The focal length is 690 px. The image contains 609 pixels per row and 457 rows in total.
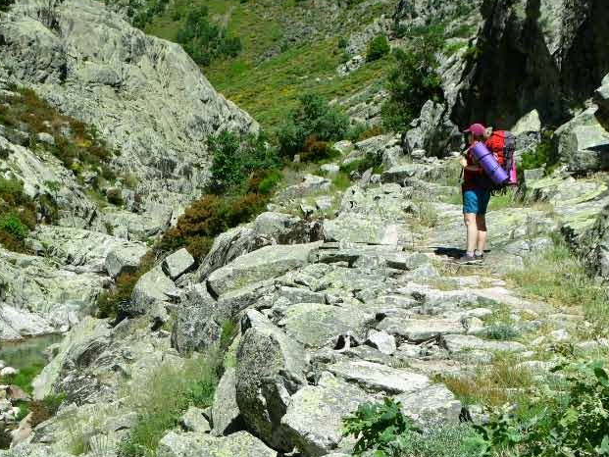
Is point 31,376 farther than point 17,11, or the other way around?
point 17,11

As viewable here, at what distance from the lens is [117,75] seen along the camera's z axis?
5625 cm

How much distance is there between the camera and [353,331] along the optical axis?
7574 mm

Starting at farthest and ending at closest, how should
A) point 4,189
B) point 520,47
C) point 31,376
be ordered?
point 4,189 > point 520,47 > point 31,376

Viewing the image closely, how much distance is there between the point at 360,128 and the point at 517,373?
32171 mm

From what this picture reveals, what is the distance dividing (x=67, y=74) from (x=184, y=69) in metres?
12.1

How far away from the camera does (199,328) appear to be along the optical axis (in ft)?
35.5

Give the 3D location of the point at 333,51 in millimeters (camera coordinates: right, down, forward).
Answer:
(2721, -18624, 76288)

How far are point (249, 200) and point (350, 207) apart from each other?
4.09m

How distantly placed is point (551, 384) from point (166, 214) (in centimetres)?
4367

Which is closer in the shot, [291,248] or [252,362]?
[252,362]

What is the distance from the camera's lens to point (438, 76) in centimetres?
3060

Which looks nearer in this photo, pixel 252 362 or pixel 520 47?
pixel 252 362

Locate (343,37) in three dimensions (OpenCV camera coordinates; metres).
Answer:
(3.87, -20.79, 79.32)

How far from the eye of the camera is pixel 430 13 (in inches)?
2747

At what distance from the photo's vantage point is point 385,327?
25.2ft

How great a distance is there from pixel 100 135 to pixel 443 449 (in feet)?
158

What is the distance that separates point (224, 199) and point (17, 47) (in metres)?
37.8

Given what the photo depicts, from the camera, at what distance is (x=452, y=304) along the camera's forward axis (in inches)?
329

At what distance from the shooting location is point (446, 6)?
2674 inches

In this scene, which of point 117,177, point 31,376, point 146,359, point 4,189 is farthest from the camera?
point 117,177

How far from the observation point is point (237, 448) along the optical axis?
5725 mm

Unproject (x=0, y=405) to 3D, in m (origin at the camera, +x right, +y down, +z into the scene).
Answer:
(-7.83, 4.56, 16.55)
